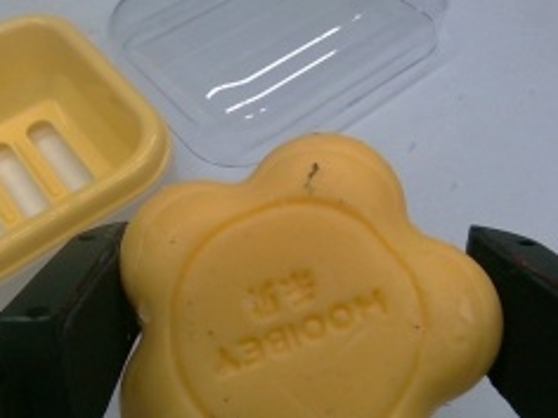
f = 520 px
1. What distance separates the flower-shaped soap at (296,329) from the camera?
around 7.1 cm
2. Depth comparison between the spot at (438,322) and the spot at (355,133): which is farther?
the spot at (355,133)
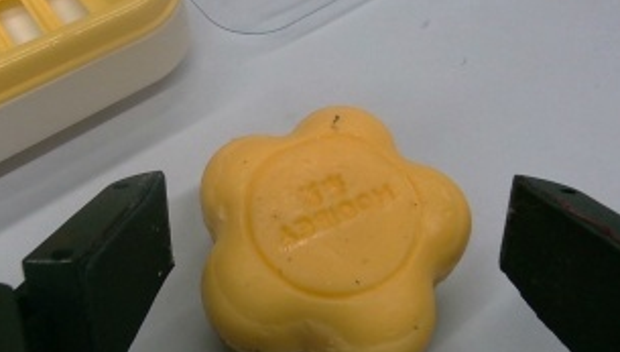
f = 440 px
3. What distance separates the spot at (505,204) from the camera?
around 13.8 cm
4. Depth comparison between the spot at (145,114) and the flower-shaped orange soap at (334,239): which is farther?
the spot at (145,114)
